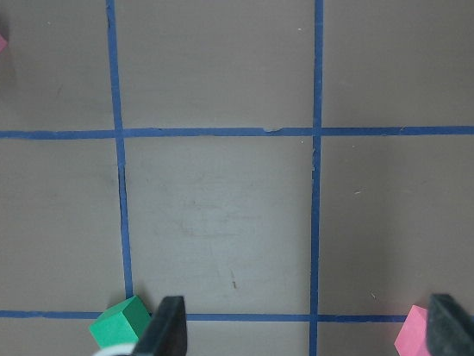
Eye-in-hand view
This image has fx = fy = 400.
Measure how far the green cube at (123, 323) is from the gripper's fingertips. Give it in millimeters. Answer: 385 millimeters
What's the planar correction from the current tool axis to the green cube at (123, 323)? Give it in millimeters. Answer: left 199 millimeters; down 164 millimeters
